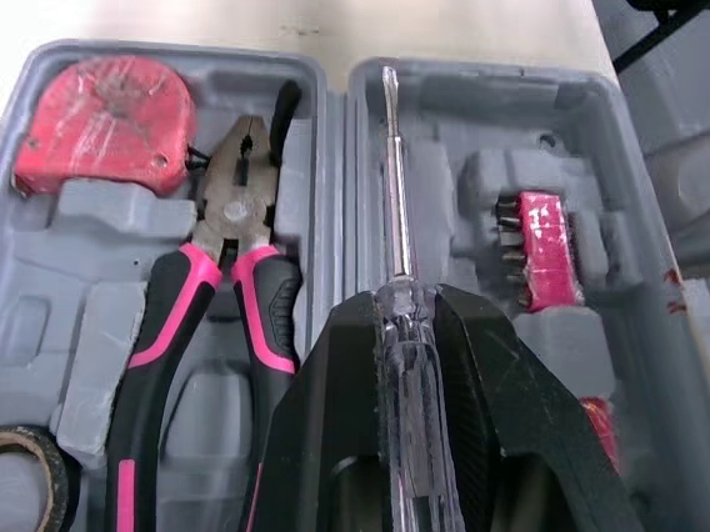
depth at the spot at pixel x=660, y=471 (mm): 158
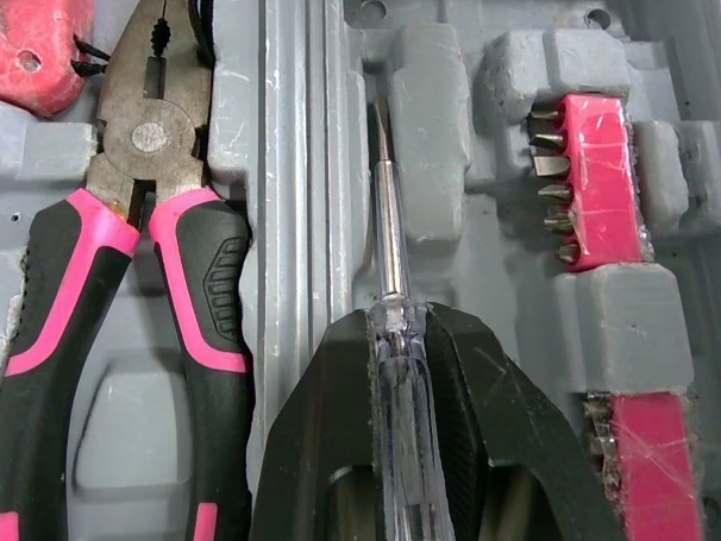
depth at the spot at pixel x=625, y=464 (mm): 103
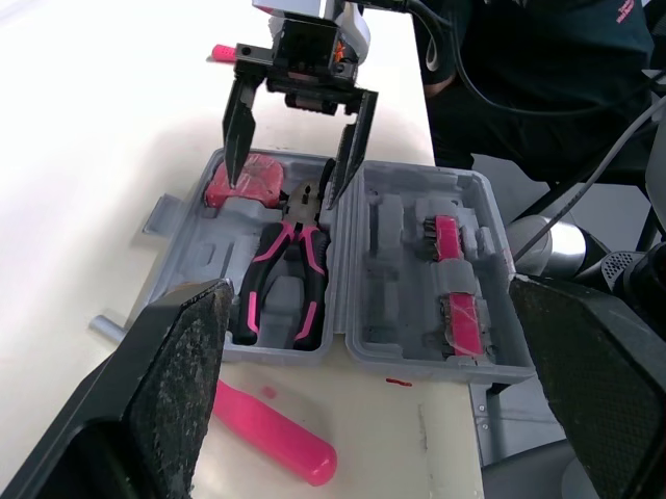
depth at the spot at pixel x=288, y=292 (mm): 268
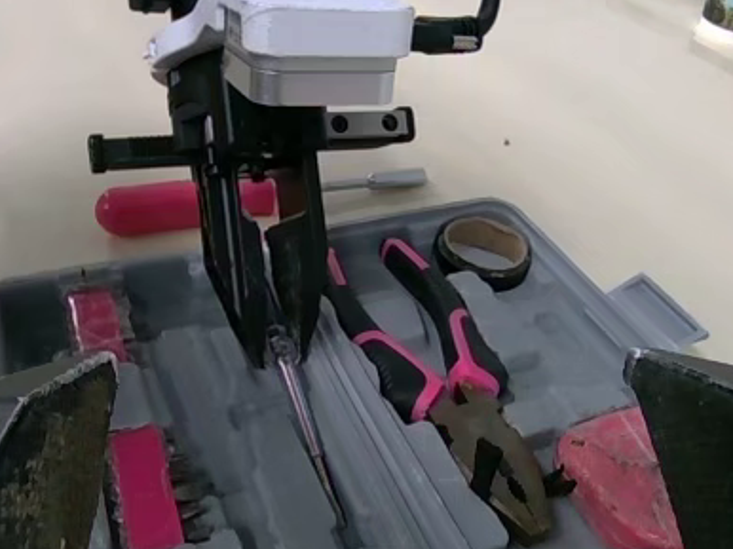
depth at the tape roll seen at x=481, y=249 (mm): 346
